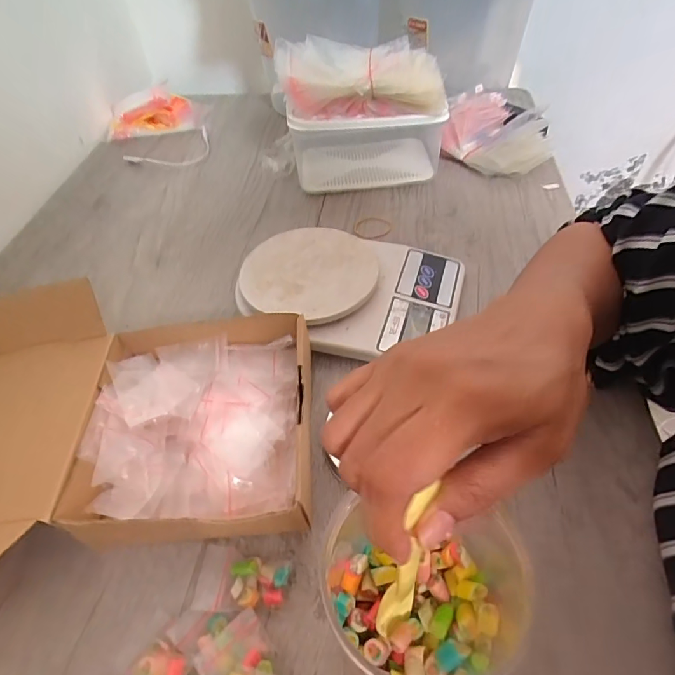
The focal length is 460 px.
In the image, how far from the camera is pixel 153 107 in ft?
2.321

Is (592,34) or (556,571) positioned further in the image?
(592,34)

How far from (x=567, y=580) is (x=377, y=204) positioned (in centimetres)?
43.6

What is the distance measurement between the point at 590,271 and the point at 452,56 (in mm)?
553

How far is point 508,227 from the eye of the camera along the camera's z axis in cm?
53.2

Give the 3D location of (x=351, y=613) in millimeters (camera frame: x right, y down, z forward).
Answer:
(8, 161, 269)

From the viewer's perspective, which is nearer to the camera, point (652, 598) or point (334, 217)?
point (652, 598)

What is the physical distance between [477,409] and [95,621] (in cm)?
29.1

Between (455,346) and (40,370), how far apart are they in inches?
13.37

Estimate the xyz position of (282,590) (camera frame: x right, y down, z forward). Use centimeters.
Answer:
(-3.5, 16.1, 29.3)

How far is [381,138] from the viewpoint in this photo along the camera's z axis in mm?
640

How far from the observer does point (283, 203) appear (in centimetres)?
58.9

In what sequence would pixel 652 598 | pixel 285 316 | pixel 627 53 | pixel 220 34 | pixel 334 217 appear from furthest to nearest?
pixel 627 53
pixel 220 34
pixel 334 217
pixel 285 316
pixel 652 598

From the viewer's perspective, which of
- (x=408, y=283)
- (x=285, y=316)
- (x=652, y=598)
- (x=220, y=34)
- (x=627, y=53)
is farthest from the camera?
(x=627, y=53)

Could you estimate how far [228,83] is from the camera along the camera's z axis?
0.850 meters

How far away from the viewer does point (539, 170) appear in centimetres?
59.9

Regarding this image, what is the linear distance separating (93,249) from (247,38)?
0.429 m

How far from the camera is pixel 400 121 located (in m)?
0.521

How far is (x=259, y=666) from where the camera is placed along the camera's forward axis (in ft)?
0.840

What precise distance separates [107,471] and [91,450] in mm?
19

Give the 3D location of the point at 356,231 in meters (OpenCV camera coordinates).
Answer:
(0.023, -0.125, 0.544)

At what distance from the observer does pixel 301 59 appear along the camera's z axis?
1.540 ft

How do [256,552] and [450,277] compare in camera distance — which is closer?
[256,552]
